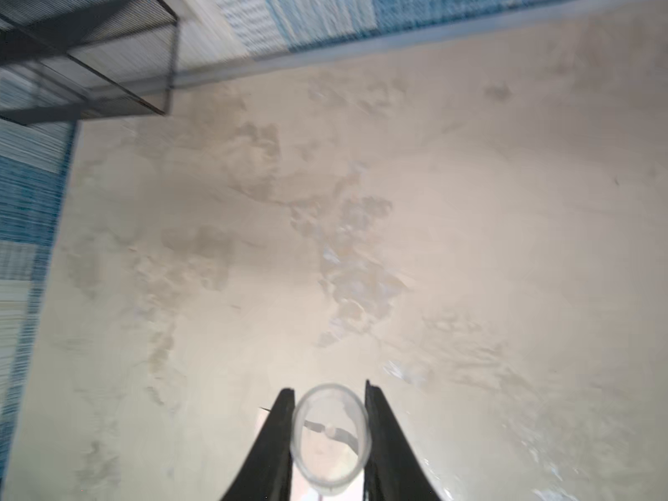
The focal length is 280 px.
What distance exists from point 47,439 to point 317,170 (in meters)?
0.605

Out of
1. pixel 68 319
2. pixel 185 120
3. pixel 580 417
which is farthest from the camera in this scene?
pixel 68 319

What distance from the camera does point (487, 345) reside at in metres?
0.267

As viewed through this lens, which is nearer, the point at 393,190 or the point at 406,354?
the point at 406,354

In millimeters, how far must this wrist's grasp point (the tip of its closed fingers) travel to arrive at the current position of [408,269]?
223

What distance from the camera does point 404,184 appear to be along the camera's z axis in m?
0.312

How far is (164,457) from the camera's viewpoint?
0.377m

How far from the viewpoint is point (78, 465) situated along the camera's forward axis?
42.9 centimetres

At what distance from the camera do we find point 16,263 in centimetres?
53.1

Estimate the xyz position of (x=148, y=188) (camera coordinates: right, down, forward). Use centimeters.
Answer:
(-30.4, -9.5, 45.5)

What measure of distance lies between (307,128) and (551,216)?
0.283m

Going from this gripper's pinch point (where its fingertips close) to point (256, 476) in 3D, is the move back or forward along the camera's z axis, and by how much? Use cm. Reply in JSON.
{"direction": "back", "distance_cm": 3.4}

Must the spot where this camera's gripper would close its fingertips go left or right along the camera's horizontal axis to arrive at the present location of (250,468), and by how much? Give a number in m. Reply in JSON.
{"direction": "left", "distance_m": 0.016}

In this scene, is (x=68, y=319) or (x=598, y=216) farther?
(x=68, y=319)

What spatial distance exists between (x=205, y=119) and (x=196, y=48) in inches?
4.19

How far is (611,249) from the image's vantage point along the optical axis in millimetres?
245

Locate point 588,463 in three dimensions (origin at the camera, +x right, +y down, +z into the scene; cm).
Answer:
(20.7, 16.2, 23.4)

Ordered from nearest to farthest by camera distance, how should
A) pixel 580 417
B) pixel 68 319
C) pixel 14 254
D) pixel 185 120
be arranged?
pixel 580 417
pixel 185 120
pixel 68 319
pixel 14 254

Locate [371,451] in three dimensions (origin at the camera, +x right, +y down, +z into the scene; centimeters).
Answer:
(1.0, 5.3, 8.0)

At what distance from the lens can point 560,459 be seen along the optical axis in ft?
0.788

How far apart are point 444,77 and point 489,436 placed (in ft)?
1.121

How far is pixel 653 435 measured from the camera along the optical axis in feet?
0.734

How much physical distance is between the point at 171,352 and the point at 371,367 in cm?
28.5

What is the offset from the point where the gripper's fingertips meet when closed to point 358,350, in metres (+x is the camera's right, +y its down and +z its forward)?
(0.029, 0.051, 0.213)

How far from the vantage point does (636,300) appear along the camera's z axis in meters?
0.236

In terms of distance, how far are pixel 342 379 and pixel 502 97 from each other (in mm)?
323

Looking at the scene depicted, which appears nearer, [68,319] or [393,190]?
[393,190]
